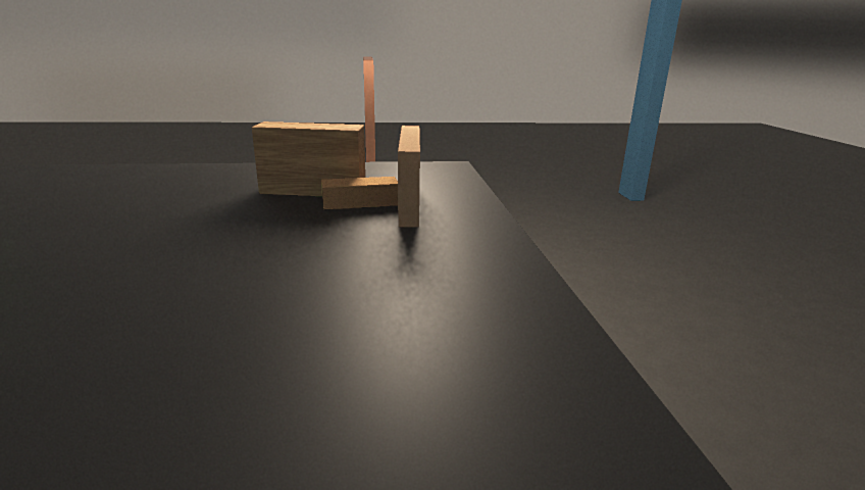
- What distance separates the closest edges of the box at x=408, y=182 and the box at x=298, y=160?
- Approximately 58mm
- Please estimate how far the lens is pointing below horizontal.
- Approximately 23 degrees
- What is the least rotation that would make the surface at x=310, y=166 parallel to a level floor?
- Approximately 90 degrees
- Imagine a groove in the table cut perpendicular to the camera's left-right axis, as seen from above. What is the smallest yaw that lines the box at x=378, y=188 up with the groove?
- Approximately 76 degrees
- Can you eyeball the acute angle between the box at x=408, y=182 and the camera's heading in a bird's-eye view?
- Approximately 2 degrees
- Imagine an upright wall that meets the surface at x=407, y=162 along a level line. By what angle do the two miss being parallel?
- Approximately 0 degrees
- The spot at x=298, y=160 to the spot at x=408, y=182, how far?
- Approximately 214mm
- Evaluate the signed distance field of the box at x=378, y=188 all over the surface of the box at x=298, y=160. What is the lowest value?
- Approximately 5mm
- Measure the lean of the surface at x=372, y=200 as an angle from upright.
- Approximately 0 degrees
